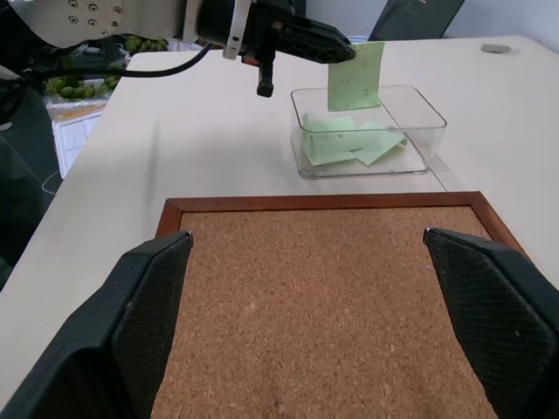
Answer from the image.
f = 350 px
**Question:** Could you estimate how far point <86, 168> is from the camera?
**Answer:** about 361 millimetres

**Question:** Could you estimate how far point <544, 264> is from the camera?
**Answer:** about 271 millimetres

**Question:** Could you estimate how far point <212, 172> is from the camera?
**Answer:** about 352 millimetres

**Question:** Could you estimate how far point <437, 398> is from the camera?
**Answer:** about 194 millimetres

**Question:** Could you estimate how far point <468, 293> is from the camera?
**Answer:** about 80 millimetres

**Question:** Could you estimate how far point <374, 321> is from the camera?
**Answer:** about 230 millimetres

